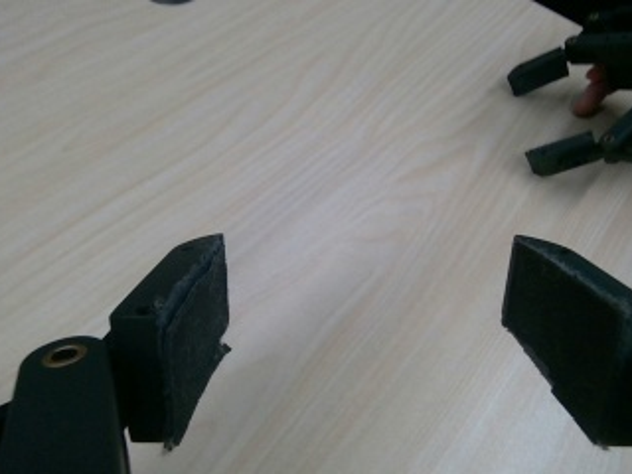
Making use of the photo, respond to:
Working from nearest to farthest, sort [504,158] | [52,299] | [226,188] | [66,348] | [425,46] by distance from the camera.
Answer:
[66,348]
[52,299]
[226,188]
[504,158]
[425,46]

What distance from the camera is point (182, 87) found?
30.5 centimetres

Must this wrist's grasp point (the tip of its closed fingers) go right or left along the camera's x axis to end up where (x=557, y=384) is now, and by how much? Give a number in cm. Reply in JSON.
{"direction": "right", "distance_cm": 3.4}

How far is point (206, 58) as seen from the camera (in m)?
0.323

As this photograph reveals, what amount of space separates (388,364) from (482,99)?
0.227 meters

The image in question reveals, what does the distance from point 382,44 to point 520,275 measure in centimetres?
31.1

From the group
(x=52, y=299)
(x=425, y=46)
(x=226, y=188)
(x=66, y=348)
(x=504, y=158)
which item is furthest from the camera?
(x=425, y=46)

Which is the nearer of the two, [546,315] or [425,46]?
[546,315]

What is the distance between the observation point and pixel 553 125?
12.72 inches

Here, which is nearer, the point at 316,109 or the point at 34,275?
the point at 34,275

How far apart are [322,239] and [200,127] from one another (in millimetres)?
116

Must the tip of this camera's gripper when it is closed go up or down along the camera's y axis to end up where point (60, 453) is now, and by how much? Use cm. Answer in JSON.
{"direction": "down", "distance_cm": 1.8}

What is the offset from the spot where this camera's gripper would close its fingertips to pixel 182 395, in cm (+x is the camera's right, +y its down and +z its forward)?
(-3.7, 2.0, -3.8)

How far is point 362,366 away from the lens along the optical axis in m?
0.218

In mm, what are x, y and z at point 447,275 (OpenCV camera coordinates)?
(77, 23, 249)

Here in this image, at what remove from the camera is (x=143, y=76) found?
308mm

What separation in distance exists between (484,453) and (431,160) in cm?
18.1

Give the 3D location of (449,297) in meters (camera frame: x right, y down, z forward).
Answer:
(0.076, 0.034, 0.242)

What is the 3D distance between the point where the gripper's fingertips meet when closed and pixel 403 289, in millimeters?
136

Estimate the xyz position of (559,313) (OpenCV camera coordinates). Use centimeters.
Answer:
(4.7, 1.5, 8.1)

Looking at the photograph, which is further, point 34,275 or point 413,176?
point 413,176

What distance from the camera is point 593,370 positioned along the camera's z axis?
0.073 metres

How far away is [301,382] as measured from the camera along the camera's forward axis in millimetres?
212

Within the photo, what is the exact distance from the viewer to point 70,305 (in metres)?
0.221

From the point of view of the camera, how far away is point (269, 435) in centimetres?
19.9

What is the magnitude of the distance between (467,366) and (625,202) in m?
0.177

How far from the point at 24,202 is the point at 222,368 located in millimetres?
151
